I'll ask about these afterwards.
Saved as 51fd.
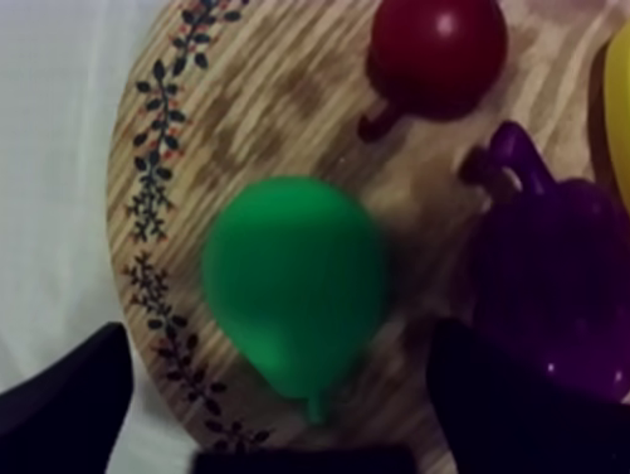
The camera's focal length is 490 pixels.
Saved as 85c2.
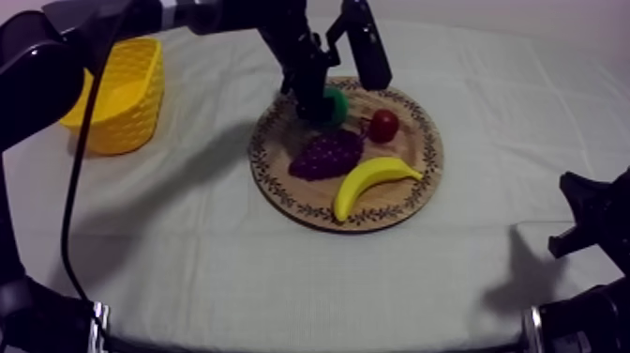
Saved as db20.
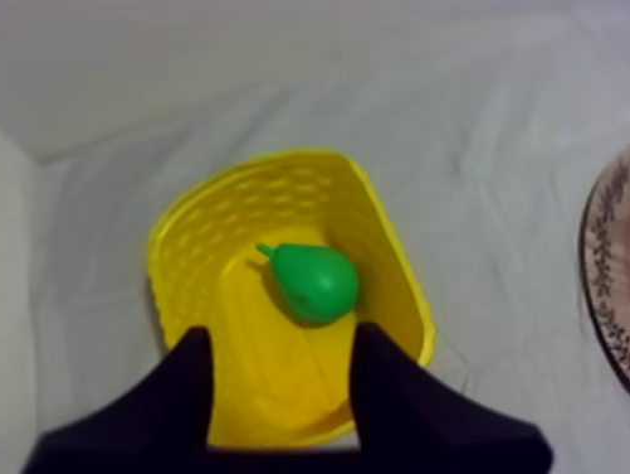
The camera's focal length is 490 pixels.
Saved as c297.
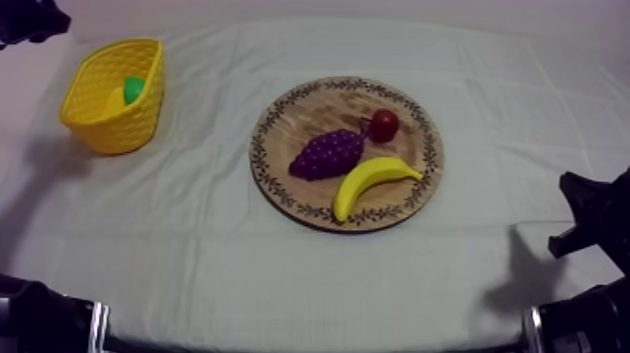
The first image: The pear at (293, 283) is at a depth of 15.4 cm.
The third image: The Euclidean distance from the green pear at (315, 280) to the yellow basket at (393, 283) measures 8.2 cm.
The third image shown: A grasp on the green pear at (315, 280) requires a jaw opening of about 7.6 cm.
